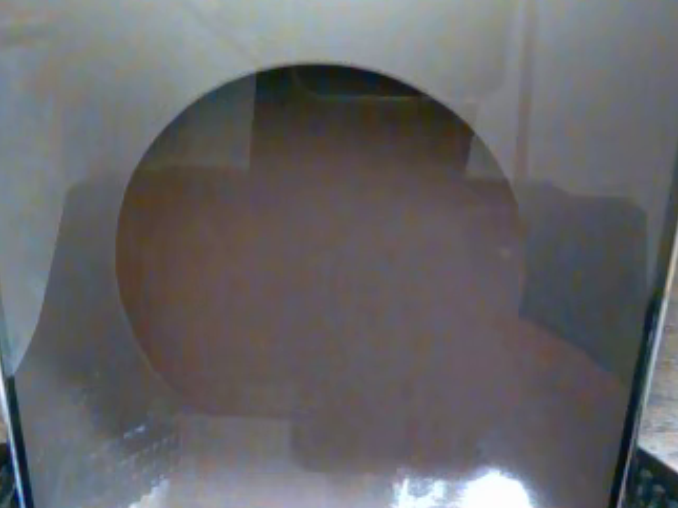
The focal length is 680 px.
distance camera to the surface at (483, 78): 0.072m
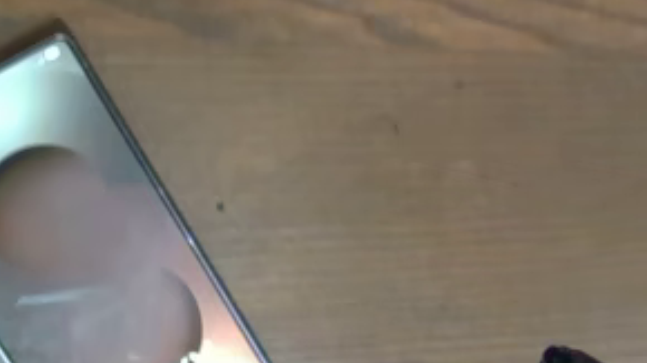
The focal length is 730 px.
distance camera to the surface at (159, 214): 0.269m
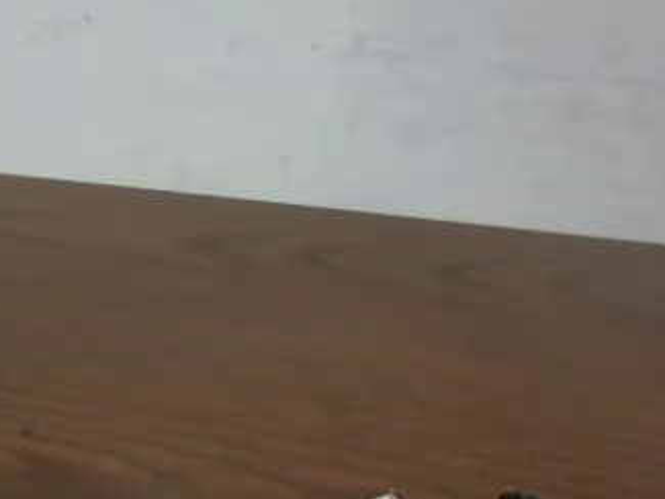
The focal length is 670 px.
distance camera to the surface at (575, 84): 0.622m
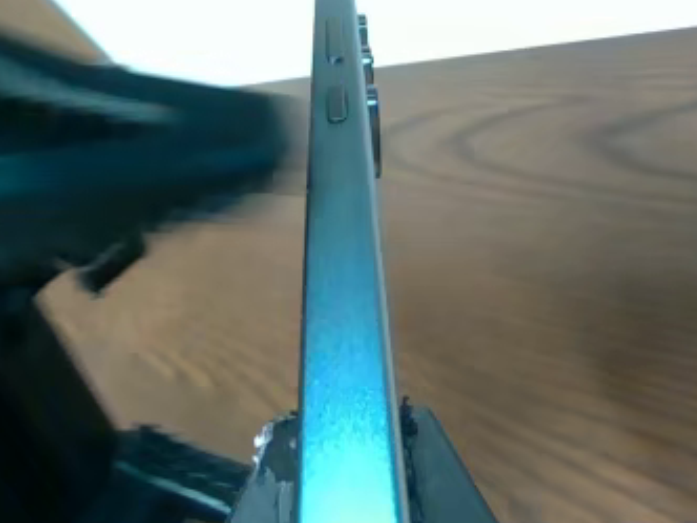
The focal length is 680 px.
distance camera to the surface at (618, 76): 0.482m
